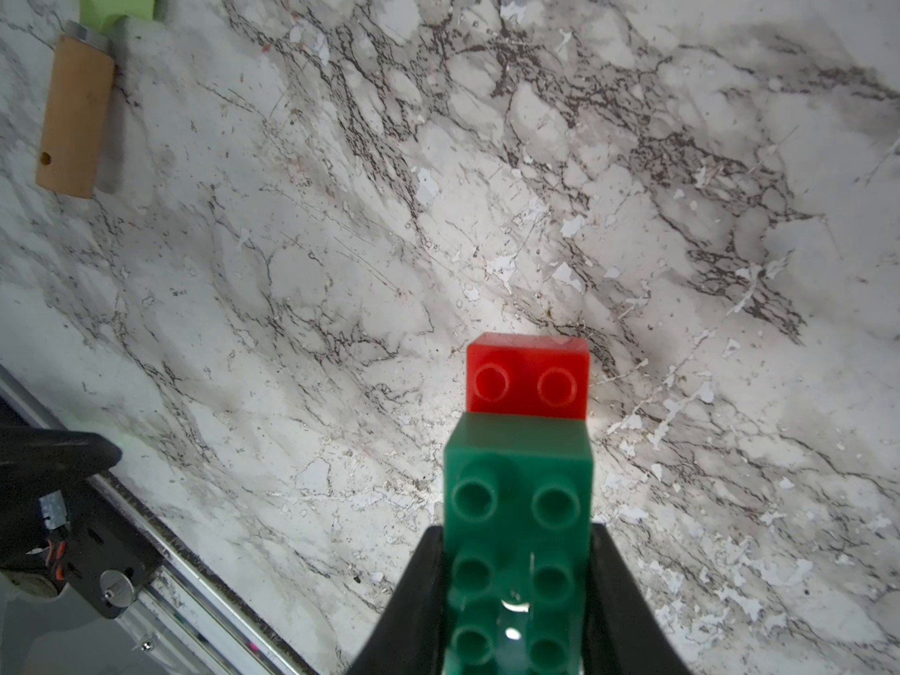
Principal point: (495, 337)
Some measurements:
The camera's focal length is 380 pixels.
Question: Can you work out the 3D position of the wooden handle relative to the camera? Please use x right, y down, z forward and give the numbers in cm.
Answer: -23.7, -14.0, 21.3

